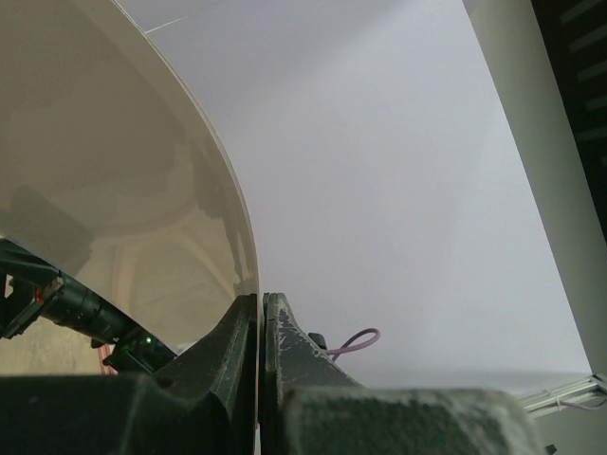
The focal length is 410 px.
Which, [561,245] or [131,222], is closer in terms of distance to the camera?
[131,222]

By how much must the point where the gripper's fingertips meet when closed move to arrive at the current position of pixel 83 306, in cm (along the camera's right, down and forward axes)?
(-22.6, 6.0, 28.4)

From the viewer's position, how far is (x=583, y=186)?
7.420 feet

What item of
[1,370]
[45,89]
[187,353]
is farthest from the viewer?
[1,370]

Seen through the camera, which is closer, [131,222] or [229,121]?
[131,222]

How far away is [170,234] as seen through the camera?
0.162 metres

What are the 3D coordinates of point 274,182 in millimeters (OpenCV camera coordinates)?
(-63, -96, 873)

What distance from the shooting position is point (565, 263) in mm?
2268

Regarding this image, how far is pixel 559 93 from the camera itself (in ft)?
7.345

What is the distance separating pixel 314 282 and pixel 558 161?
77.98 inches

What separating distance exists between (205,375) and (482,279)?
35.51 inches

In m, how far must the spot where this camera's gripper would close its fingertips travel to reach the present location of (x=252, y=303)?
0.022

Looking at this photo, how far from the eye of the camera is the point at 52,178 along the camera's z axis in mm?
148

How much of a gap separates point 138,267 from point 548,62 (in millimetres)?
2637

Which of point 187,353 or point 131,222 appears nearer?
point 187,353

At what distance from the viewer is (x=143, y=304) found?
190mm

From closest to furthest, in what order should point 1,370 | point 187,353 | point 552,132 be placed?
point 187,353 → point 1,370 → point 552,132

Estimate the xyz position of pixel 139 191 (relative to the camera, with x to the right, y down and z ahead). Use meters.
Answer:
(-0.061, -0.014, 0.149)

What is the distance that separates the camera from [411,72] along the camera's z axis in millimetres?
866

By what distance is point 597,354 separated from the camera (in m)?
2.298

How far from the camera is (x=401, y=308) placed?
88.4cm

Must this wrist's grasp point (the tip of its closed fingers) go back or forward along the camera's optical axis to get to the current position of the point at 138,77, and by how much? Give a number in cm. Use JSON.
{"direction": "back", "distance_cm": 2.8}

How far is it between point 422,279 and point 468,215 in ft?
0.540

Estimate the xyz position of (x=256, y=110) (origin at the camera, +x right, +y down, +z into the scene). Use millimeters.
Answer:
(-102, -250, 868)

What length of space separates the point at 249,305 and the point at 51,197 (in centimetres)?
9.5

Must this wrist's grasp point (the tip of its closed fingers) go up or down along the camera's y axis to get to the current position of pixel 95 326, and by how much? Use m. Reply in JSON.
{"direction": "down", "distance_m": 0.086}
